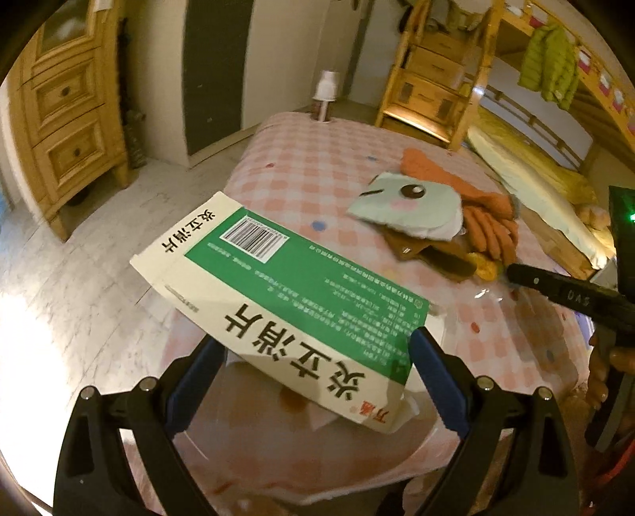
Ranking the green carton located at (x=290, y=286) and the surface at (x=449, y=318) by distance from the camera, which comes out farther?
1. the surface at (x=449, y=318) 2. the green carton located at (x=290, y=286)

1

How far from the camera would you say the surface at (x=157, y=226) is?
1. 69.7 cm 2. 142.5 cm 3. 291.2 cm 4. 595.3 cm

1

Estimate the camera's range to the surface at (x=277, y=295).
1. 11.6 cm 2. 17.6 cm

1

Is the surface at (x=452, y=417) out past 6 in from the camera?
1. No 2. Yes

1

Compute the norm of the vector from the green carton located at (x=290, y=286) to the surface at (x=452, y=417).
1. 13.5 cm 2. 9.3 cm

2

